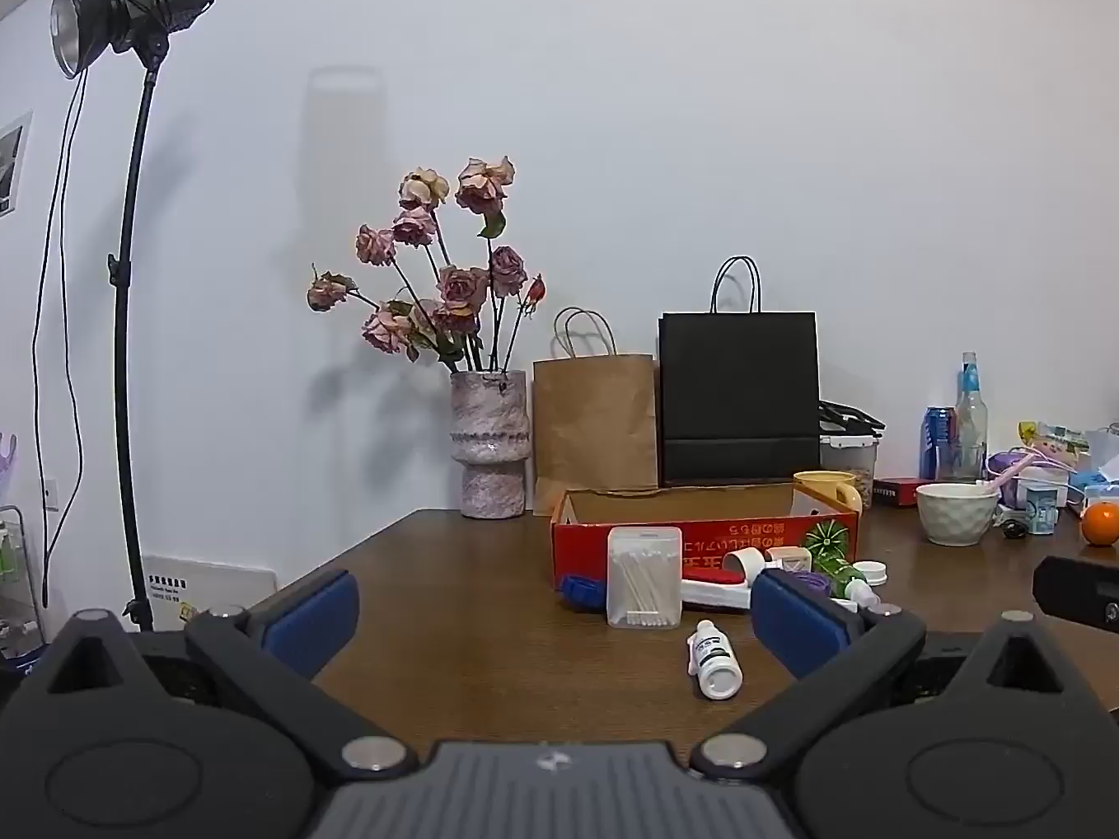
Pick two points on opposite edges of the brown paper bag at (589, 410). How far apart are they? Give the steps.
Actual size ≈ 20.6 cm
Endpoints: (533, 411), (654, 410)
Size in pixels = √((654 − 533)² + (411 − 410)²) = 121 px
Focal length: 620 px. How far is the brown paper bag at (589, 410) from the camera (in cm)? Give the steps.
Depth = focal length × actual size / size in pixels = 620 × 20.6 / 121 = 105.6 cm
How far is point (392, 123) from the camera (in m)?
1.095
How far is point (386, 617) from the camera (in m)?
0.544
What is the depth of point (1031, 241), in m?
0.940
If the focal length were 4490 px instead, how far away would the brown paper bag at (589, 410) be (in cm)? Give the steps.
Depth = focal length × actual size / size in pixels = 4490 × 20.6 / 121 = 764.4 cm
